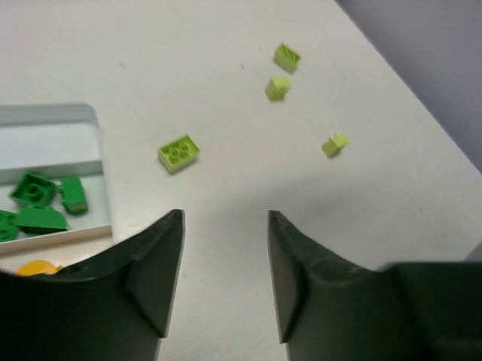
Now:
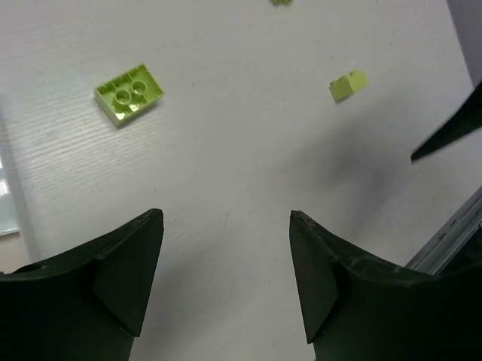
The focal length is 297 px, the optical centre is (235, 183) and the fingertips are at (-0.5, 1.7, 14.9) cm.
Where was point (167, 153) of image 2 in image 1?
[203, 191]
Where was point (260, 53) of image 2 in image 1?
[266, 128]
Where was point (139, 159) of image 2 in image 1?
[184, 195]
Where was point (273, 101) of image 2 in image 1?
[278, 157]
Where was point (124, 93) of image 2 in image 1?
[176, 151]
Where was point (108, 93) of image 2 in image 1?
[166, 152]
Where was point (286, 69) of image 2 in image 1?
[286, 137]
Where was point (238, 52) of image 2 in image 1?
[250, 128]
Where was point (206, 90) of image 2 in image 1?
[229, 151]
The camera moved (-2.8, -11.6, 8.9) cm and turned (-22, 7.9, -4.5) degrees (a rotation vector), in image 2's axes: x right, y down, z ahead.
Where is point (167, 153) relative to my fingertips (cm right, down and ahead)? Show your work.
In image 1: (203, 191)
Lens distortion: small
With the camera's turn undone = (203, 191) rotated by (22, -7.9, 4.5) degrees = (161, 66)
Shift in y = 66 - 153 = -87 px
Pixels from centre = 66 - 183 = -117 px
Depth = (focal length * move down - pixels from centre * move ahead) / shift = (297 * (-11.6) - (-117) * 8.9) / (-87) = (-3445.2 - (-1041.3)) / (-87) = -2403.9 / (-87) = 27.6 cm
Right of the camera = (x - centre x) * depth / focal length = (167 - 235) * 27.6 / 297 = -6.3 cm
Down from the camera = (y - centre y) * depth / focal length = (153 - 183) * 27.6 / 297 = -2.8 cm
Offset = (right, down, depth) - fingertips = (-6.3, -2.8, 27.6) - (-0.5, 1.7, 14.9) = (-5.8, -4.5, 12.7) cm
Between the fingers? no
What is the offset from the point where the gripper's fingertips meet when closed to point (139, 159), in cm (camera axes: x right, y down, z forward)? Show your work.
In image 1: (184, 195)
Lens distortion: small
With the camera's turn undone = (184, 195) rotated by (22, -7.9, 4.5) degrees = (139, 69)
Shift in y = 69 - 159 = -90 px
Pixels from centre = 69 - 183 = -114 px
Depth = (focal length * move down - pixels from centre * move ahead) / shift = (297 * (-11.6) - (-114) * 8.9) / (-90) = (-3445.2 - (-1014.6)) / (-90) = -2430.6 / (-90) = 27.0 cm
Right of the camera = (x - centre x) * depth / focal length = (139 - 235) * 27.0 / 297 = -8.7 cm
Down from the camera = (y - centre y) * depth / focal length = (159 - 183) * 27.0 / 297 = -2.2 cm
Offset = (right, down, depth) - fingertips = (-8.7, -2.2, 27.0) - (-0.5, 1.7, 14.9) = (-8.2, -3.9, 12.1) cm
Between the fingers? no
